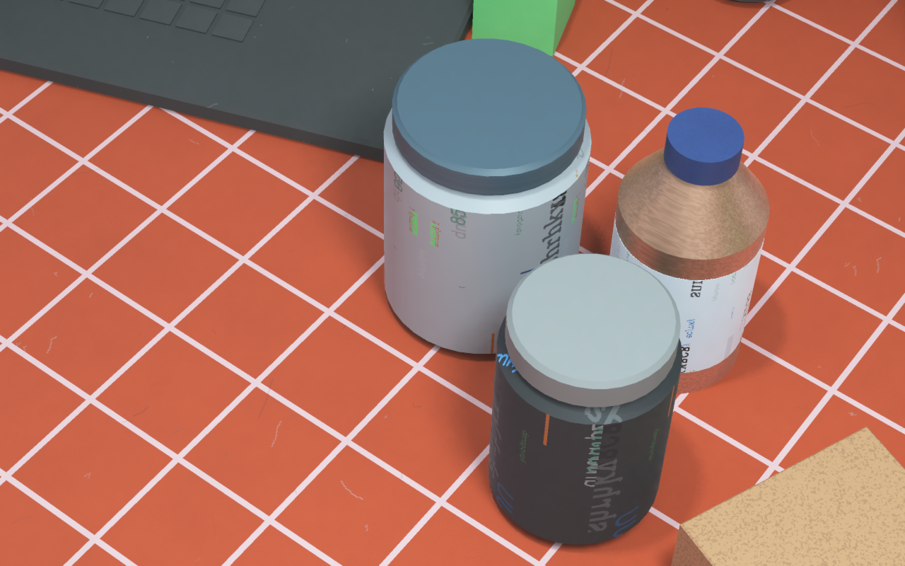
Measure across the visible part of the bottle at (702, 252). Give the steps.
Actual size ≈ 6.0 cm
Endpoints: (612, 233), (758, 264)
Size in pixels = √((758 − 612)² + (264 − 233)²) = 149 px
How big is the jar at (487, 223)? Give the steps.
Actual size ≈ 13.5 cm
Endpoints: (487, 38), (487, 353)
Size in pixels = 353 − 38 = 315 px
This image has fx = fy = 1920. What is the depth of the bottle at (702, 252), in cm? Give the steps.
Distance from the camera = focal length × actual size / size in pixels = 1920 × 6.0 / 149 = 77.3 cm
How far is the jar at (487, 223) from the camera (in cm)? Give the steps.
Distance from the camera = focal length × actual size / size in pixels = 1920 × 13.5 / 315 = 82.3 cm
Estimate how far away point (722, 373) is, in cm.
82.7
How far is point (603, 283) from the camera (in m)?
0.722
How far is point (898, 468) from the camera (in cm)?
74.8
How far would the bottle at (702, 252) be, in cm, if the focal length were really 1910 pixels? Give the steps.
Distance from the camera = focal length × actual size / size in pixels = 1910 × 6.0 / 149 = 76.9 cm
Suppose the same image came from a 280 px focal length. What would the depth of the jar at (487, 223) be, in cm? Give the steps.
Distance from the camera = focal length × actual size / size in pixels = 280 × 13.5 / 315 = 12.0 cm
